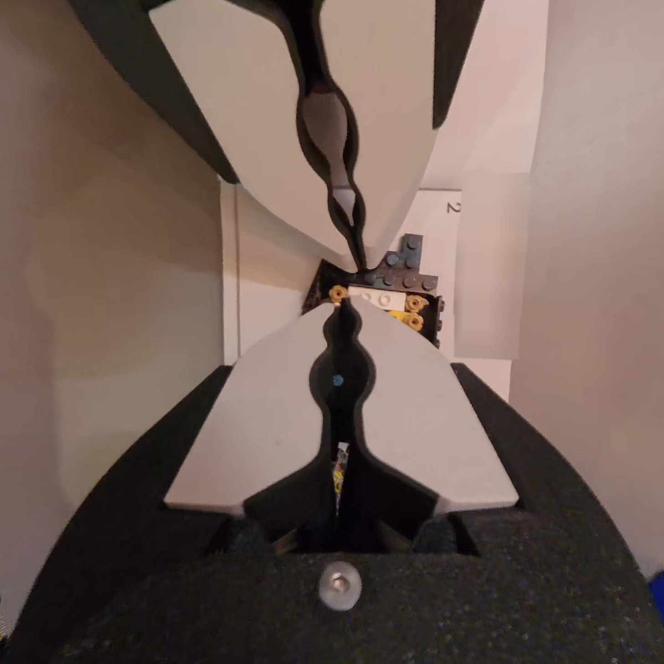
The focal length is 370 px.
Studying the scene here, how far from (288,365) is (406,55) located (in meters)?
0.081

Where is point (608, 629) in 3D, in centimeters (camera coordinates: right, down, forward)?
(3.7, 3.9, 4.7)

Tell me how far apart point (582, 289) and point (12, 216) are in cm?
25.2

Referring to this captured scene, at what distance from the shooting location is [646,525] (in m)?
0.165

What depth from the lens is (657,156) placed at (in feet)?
0.483

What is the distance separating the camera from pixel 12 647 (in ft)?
0.162

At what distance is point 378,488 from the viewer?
0.227 feet

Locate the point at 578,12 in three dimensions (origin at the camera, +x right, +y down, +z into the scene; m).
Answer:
(0.099, -0.128, 0.143)

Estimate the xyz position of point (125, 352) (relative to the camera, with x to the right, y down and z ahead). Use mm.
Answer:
(-94, 9, 172)

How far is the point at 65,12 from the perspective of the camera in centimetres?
15.6

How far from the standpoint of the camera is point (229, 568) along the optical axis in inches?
2.04

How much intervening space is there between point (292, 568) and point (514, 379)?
0.466ft

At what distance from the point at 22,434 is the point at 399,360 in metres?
0.189

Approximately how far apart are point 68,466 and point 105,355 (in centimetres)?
5.9

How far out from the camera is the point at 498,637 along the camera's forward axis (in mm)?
44

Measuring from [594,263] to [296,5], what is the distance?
0.482 ft

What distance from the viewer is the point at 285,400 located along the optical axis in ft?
0.279

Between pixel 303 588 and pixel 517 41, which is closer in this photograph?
pixel 303 588

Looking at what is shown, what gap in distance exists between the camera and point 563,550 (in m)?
0.055

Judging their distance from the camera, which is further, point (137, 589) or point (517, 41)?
point (517, 41)

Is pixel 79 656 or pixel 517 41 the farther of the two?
pixel 517 41
